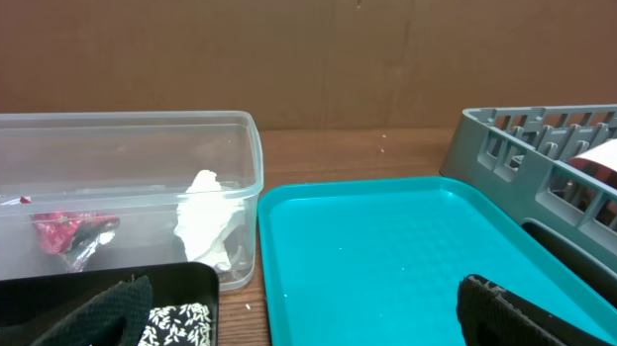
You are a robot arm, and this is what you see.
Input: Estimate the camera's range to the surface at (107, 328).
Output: 7.5 centimeters.
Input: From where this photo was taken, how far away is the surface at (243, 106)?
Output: 58.8 centimeters.
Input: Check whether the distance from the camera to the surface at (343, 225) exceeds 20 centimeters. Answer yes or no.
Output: Yes.
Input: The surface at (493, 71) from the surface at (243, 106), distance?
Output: 50.3 centimeters.
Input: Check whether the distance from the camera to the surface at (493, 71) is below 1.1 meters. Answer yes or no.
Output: Yes.
